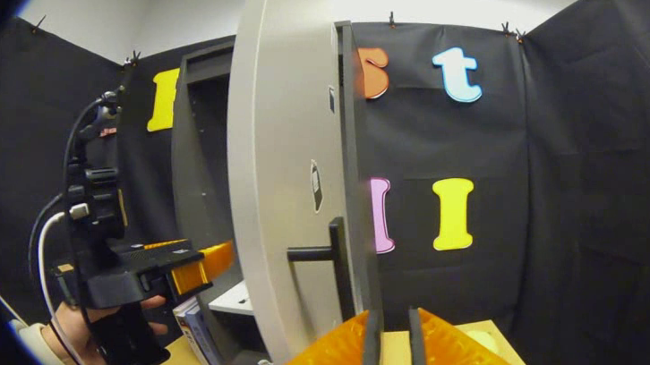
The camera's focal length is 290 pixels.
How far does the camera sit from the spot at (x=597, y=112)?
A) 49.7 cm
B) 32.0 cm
A)
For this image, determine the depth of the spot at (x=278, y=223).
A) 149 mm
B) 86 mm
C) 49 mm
A)
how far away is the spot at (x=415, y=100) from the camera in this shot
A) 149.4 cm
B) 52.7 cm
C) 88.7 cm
C)
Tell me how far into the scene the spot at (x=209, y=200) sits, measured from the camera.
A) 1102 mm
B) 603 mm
B)
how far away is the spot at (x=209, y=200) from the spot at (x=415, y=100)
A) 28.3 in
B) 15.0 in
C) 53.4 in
A)
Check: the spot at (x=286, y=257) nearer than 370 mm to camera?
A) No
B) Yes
B)
